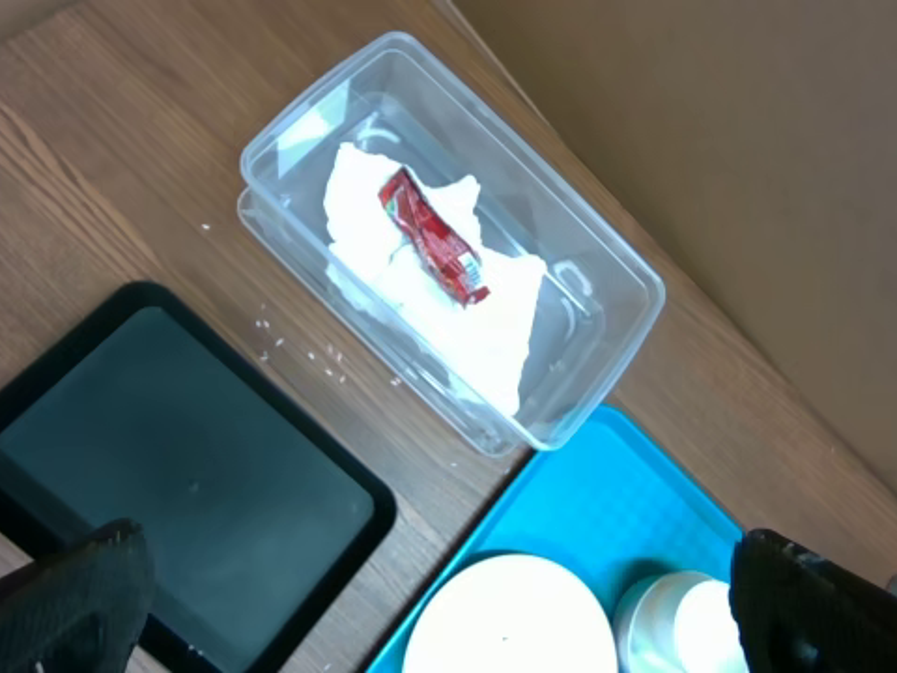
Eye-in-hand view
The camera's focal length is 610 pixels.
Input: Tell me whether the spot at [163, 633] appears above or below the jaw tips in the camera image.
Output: below
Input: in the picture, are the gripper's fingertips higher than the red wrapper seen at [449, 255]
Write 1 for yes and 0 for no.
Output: 0
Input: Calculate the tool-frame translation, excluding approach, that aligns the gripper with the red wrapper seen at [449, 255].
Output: right: 0.2 centimetres / down: 9.7 centimetres
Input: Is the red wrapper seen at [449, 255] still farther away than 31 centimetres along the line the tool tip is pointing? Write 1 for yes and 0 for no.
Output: 1
